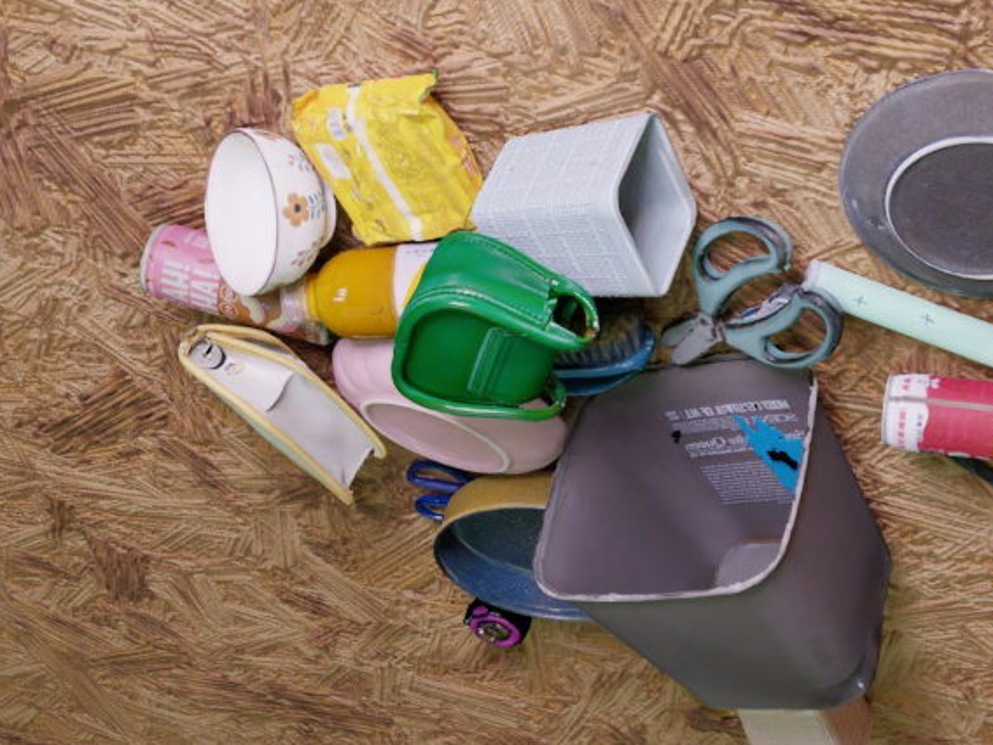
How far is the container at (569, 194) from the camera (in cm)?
102.5
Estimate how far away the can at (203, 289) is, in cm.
119.4
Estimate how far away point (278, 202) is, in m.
1.075
